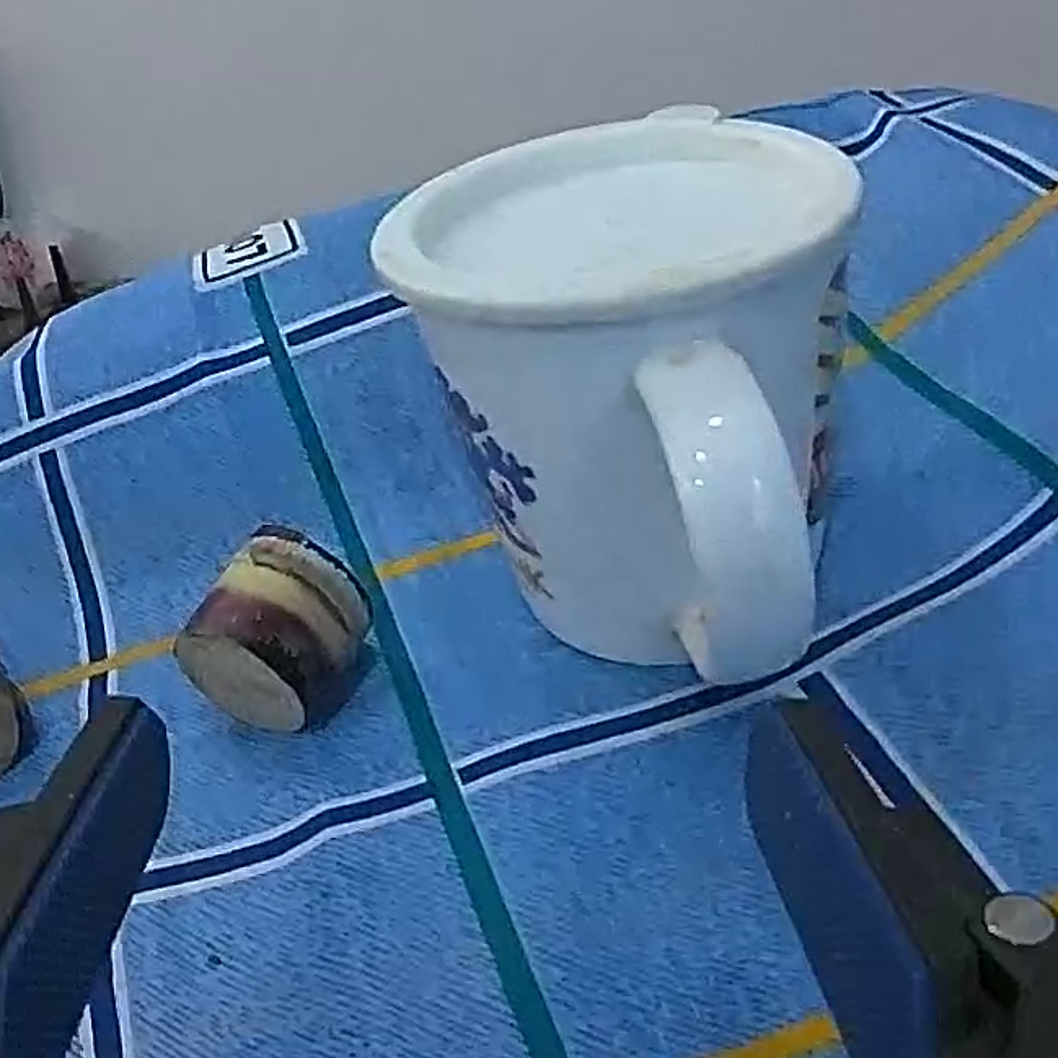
Operator: Going sideways from the right border of the picture to the small cork-like cylinder located at (273, 648), would the path cross the white mug's horizontal position?
Robot: yes
Operator: Which would you need a bigger bag to carry, the small cork-like cylinder located at (273, 648) or the white mug?
Robot: the white mug
Operator: If y coordinates were measured upward from the bottom edge of the photo, which of the small cork-like cylinder located at (273, 648) or the white mug would have the smaller y?
Robot: the small cork-like cylinder
Operator: A snug case is made for the small cork-like cylinder located at (273, 648) and another for the white mug. Which case should the gripper reach for to store the white mug, the bigger box or the smaller box?
Robot: the bigger box
Operator: Someone told to hand over the left one of the white mug and the small cork-like cylinder located at (273, 648), as seen in this photo, gives the white mug. Was that wrong?
Robot: yes
